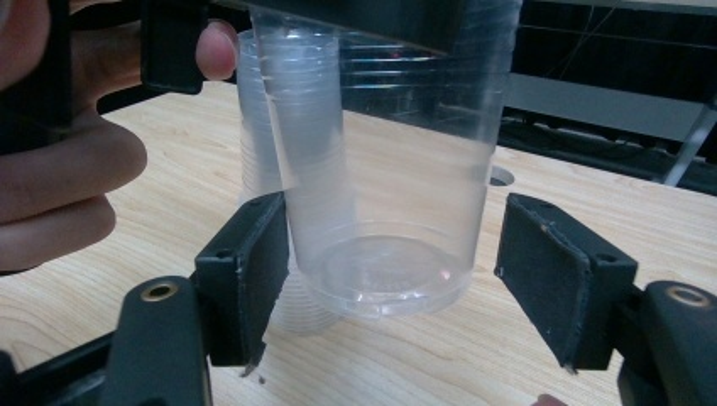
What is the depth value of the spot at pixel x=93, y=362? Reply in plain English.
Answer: The z-distance from the camera to the spot at pixel x=93, y=362 is 6.3 centimetres.
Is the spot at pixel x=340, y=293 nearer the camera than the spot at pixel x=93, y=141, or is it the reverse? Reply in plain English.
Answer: Between the spot at pixel x=340, y=293 and the spot at pixel x=93, y=141, the one more in the foreground is the spot at pixel x=340, y=293.
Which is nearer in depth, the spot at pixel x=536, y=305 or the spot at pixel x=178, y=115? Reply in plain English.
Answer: Out of the spot at pixel x=536, y=305 and the spot at pixel x=178, y=115, closest to the camera is the spot at pixel x=536, y=305.
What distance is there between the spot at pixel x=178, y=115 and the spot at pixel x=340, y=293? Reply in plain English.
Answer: A straight line from the spot at pixel x=178, y=115 to the spot at pixel x=340, y=293 would be 55.3 centimetres long.
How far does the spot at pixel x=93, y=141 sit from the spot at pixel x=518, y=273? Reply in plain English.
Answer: Taking depth into account, the spot at pixel x=518, y=273 and the spot at pixel x=93, y=141 are 14.2 centimetres apart.
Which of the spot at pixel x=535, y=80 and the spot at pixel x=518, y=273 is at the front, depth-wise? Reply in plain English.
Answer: Checking the spot at pixel x=535, y=80 against the spot at pixel x=518, y=273, the one with less depth is the spot at pixel x=518, y=273.
